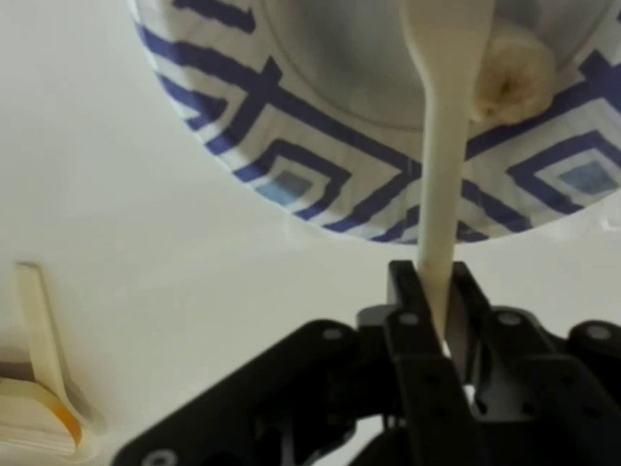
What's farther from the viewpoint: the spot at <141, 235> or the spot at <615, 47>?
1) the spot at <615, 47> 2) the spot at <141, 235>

2

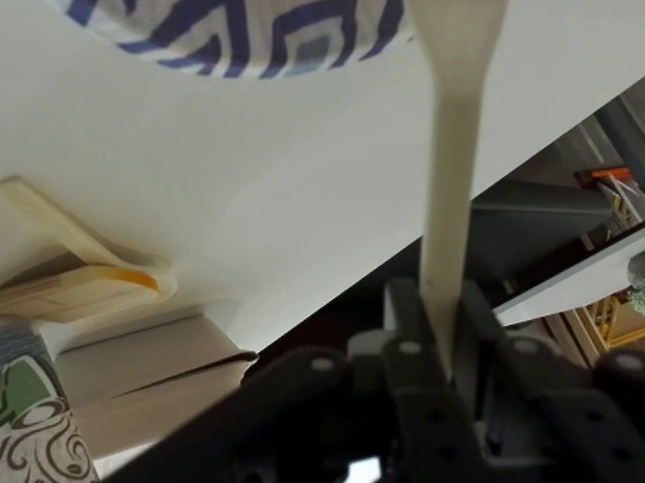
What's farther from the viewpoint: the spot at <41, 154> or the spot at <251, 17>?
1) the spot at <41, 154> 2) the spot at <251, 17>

1

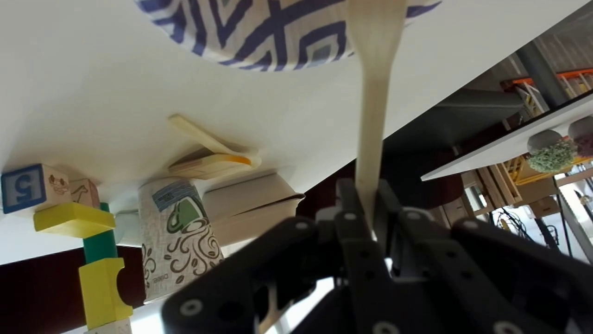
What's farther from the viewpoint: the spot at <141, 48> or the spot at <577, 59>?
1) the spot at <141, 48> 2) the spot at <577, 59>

2

